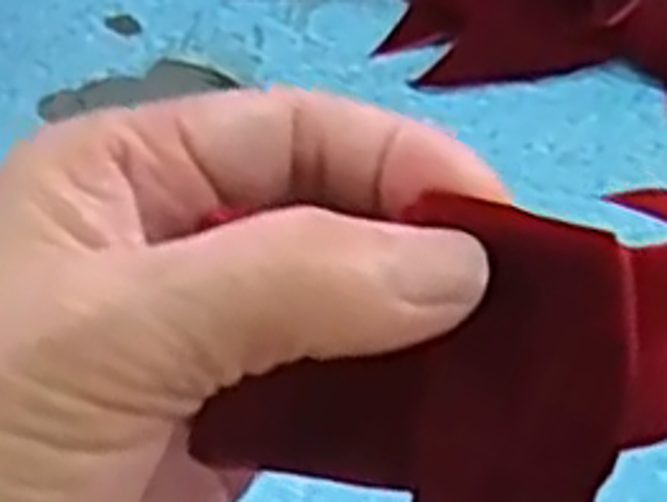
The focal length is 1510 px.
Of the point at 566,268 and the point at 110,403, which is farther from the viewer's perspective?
the point at 566,268

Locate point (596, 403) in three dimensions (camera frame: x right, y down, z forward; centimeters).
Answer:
(3.7, 2.2, 22.0)

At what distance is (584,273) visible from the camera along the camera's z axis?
0.696 ft

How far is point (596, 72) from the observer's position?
45.2cm

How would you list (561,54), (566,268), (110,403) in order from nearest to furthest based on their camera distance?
(110,403) < (566,268) < (561,54)

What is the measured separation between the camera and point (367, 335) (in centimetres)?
20.6

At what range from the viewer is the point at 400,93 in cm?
43.9

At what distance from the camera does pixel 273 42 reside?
0.444m

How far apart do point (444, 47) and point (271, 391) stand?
0.239 meters

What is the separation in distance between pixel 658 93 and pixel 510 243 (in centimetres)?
25.2

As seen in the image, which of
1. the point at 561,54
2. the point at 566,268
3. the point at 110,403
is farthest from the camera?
the point at 561,54

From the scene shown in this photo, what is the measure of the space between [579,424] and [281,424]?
0.043m

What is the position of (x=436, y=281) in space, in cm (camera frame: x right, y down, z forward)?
(1.4, 0.4, 20.8)

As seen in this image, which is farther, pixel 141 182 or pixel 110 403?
pixel 141 182

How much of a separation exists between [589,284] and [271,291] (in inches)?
1.80

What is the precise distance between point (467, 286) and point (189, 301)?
40 millimetres

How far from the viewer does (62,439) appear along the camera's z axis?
0.627 ft

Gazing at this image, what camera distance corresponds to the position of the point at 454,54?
1.449 ft

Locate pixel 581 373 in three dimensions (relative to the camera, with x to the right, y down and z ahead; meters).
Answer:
(0.035, 0.017, 0.217)

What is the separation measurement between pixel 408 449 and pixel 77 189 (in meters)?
0.061

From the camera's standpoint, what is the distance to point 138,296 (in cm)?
19.3

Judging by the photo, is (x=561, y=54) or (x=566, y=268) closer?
(x=566, y=268)

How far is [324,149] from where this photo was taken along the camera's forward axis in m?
0.231
